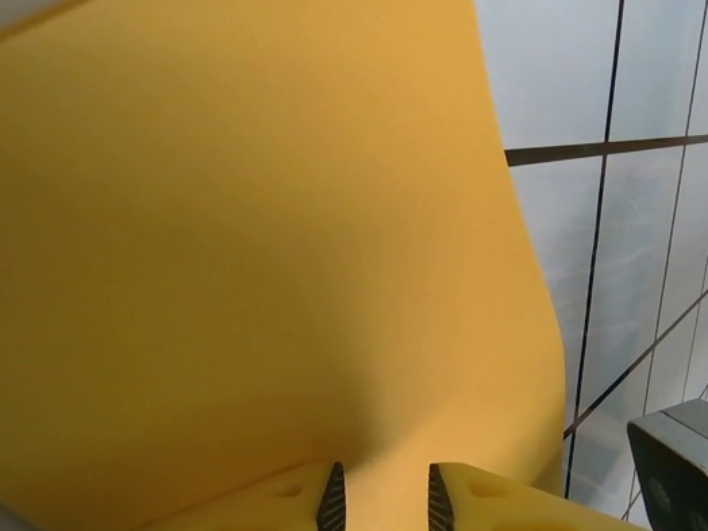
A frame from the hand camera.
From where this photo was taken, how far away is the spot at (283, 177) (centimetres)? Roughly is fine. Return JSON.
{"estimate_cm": 8}

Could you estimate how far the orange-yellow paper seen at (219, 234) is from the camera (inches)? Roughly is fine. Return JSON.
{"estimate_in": 3}

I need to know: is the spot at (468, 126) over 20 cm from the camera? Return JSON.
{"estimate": false}

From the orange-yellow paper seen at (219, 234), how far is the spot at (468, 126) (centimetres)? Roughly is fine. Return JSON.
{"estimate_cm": 6}

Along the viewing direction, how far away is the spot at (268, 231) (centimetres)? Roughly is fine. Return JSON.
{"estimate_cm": 8}

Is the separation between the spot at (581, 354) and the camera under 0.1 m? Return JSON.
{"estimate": false}

